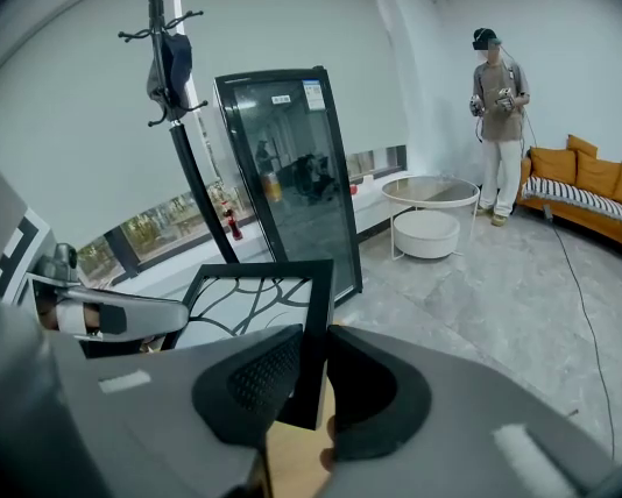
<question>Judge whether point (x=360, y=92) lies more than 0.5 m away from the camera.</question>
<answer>yes</answer>
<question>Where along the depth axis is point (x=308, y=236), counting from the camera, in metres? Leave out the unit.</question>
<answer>0.643</answer>
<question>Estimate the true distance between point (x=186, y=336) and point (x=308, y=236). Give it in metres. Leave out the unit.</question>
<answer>0.539</answer>
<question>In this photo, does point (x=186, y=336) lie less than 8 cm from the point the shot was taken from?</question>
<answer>no</answer>
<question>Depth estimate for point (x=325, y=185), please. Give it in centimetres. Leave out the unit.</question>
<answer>59.9</answer>
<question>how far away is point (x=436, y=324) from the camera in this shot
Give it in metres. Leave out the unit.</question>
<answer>0.635</answer>
